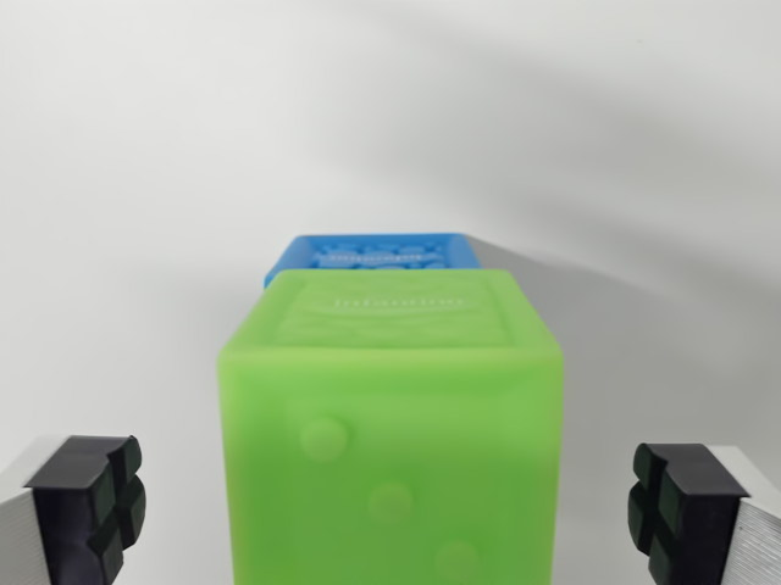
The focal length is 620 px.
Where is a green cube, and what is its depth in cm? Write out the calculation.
Position in the image: (392, 399)
Endpoints: (223, 427), (560, 427)
Span in the image = 560 - 223 = 337 px
Physical span: about 5.2 cm
Distance = focal length * physical span / span in the image = 620 * 5.2 / 337 = 9.6 cm
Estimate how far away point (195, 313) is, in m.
0.200
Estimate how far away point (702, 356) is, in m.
0.203
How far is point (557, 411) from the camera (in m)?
0.095
